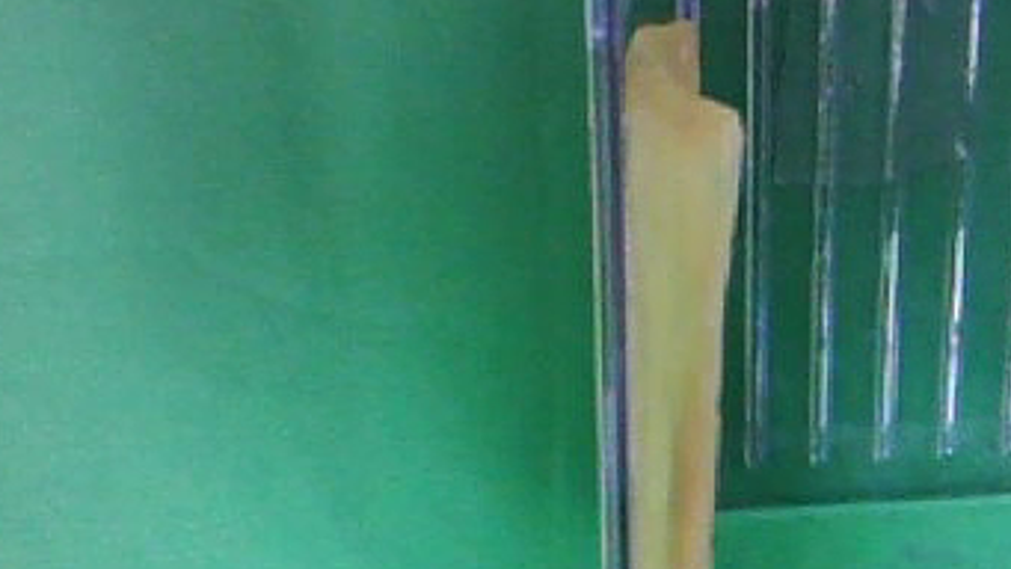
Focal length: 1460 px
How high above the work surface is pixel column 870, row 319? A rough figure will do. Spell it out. zero millimetres
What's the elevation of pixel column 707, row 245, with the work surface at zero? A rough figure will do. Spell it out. eighty-six millimetres
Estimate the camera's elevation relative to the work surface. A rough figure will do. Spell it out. two hundred twenty-nine millimetres
